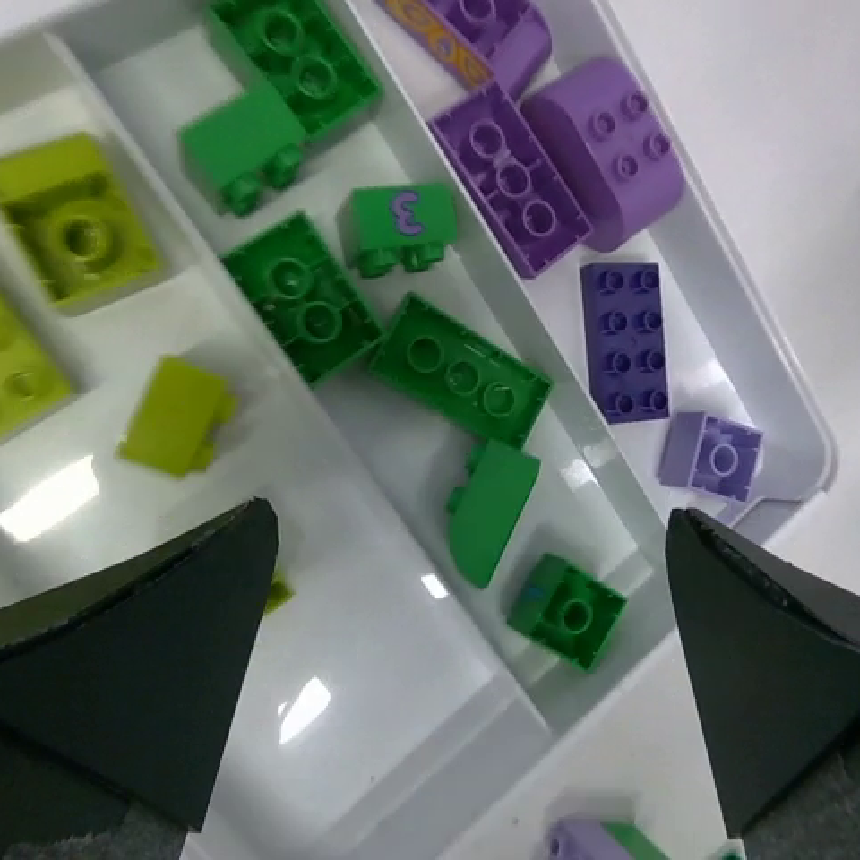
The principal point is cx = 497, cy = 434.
How is the yellow-green wedge positioned relative to the camera? Give its x, y, z in cm, where the axes are x right, y down, z forward.

(-9.1, -0.5, 19.8)

